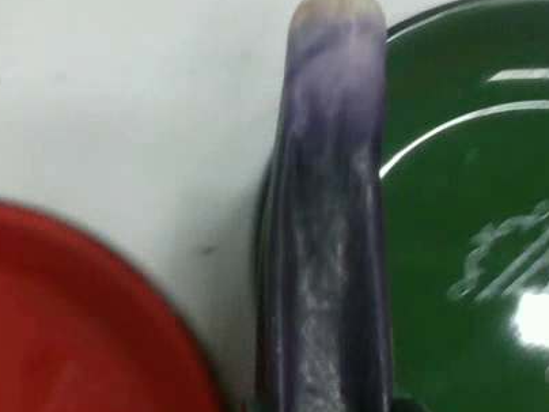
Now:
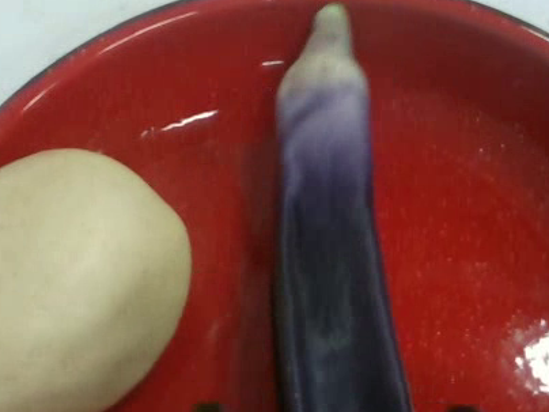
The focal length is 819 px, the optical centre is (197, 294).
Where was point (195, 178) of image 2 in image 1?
out of view
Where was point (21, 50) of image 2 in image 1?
out of view
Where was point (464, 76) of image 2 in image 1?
[61, 275]
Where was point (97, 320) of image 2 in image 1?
out of view
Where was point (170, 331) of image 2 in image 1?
out of view
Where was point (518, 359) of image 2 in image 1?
out of view
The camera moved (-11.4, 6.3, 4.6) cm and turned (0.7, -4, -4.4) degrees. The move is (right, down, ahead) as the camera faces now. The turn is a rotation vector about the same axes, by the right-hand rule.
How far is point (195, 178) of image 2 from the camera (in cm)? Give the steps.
Match in image 1: out of view, so can't triangulate
Depth ~ 28.5 cm
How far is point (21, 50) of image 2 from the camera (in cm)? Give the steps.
Match in image 1: out of view, so can't triangulate
Depth ~ 32.2 cm
